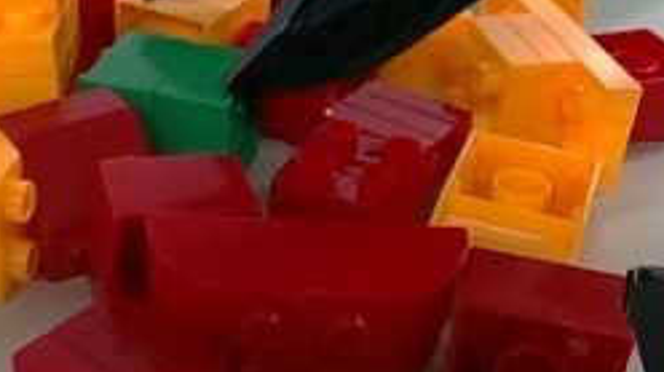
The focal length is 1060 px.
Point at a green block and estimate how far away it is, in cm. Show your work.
Pixel: (172, 81)
Opposite edges: (81, 81), (242, 107)
Size in the image = √((242 − 81)² + (107 − 81)²) = 163 px
True size ≈ 3.9 cm
Depth = focal length × true size / size in the image = 1060 × 3.9 / 163 = 25.4 cm
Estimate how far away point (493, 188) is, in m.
0.226
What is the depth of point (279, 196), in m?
0.224
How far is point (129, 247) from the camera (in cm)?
20.7
